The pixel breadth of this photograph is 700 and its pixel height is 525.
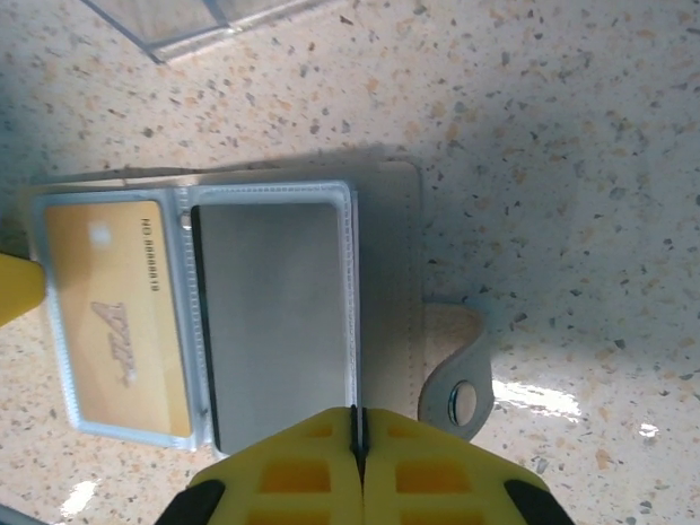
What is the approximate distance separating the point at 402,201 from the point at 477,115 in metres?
0.030

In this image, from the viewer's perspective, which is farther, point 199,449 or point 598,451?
point 199,449

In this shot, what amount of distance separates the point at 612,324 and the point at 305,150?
100mm

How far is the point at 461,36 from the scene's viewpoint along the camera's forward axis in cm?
11.5

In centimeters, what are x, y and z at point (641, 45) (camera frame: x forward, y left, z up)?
(10.3, -6.9, 5.1)

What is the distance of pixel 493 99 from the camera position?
4.55 inches

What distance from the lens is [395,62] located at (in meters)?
0.122

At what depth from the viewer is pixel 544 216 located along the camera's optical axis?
11.6cm

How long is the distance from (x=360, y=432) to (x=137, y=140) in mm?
131

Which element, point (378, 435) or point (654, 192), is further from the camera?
point (654, 192)

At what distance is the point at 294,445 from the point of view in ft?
0.242

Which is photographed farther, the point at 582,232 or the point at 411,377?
the point at 411,377

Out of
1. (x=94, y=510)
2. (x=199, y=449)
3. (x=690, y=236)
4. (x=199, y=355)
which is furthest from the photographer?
(x=94, y=510)

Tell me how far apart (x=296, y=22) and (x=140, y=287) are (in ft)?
0.328

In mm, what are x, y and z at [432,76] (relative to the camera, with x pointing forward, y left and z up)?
(120, -22, 50)

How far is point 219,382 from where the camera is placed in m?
0.147

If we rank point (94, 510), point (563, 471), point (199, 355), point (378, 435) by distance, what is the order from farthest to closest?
point (94, 510) → point (199, 355) → point (563, 471) → point (378, 435)

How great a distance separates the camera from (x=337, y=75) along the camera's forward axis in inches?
5.04

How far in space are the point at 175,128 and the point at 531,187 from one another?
0.376 ft

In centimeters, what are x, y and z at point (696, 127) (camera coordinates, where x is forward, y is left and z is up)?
(10.2, -8.1, 3.2)

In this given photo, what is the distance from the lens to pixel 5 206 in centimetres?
18.4

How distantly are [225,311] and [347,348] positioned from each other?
4.2 cm

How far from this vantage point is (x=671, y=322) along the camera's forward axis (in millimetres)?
111
